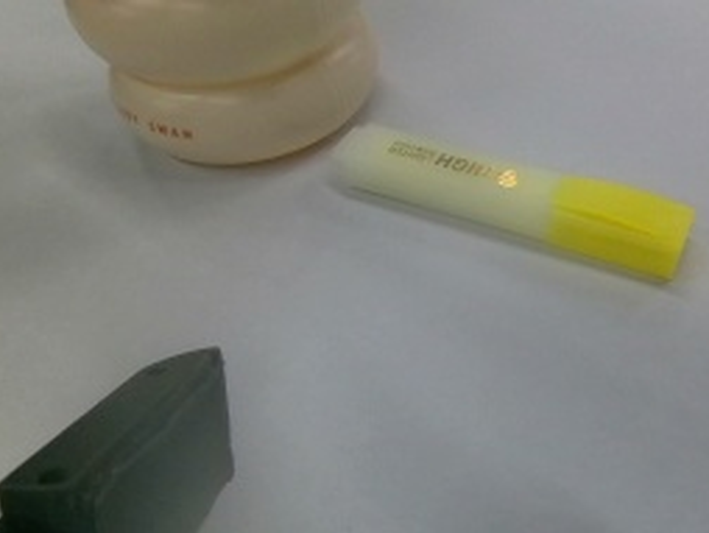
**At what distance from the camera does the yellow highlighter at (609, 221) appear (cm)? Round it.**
Approximately 18 cm

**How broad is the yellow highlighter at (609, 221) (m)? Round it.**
Approximately 0.02 m

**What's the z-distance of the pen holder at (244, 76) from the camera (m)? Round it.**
Approximately 0.20 m

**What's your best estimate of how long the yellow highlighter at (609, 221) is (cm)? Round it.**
Approximately 12 cm

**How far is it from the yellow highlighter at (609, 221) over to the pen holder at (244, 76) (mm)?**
Approximately 126 mm

